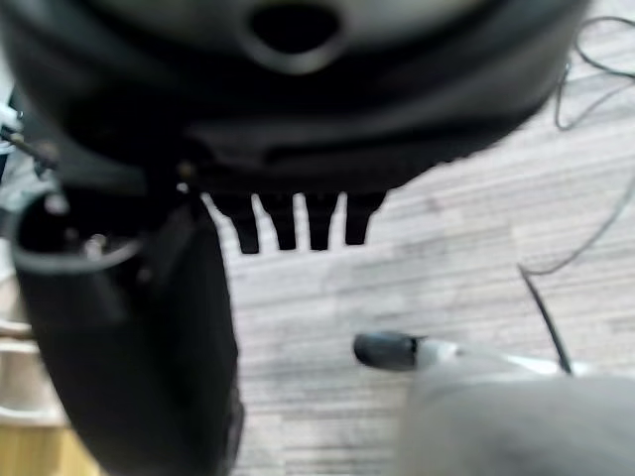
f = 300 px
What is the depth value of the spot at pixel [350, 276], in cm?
59.7 centimeters.
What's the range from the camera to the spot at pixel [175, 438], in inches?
3.5 inches.
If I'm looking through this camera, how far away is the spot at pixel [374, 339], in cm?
53.0 centimeters.
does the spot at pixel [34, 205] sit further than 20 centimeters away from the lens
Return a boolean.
False
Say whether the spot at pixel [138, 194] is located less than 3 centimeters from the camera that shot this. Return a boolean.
False
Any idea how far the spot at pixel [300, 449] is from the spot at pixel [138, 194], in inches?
23.9 inches.
